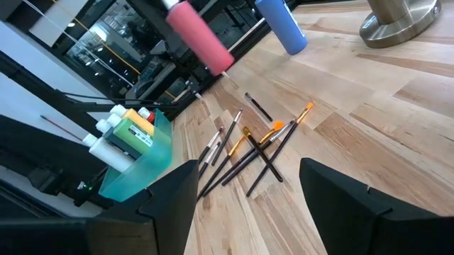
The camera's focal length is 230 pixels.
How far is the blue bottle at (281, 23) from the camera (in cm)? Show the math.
True span: about 4.8 cm
Edge pixels: (272, 30), (292, 16)
Span in the image = sqrt((292 - 272)^2 + (30 - 16)^2) = 24 px
Depth = focal length * true span / span in the image = 230 * 4.8 / 24 = 46.0 cm
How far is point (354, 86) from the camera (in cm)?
32.3
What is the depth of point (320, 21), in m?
0.530
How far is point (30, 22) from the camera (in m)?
3.193
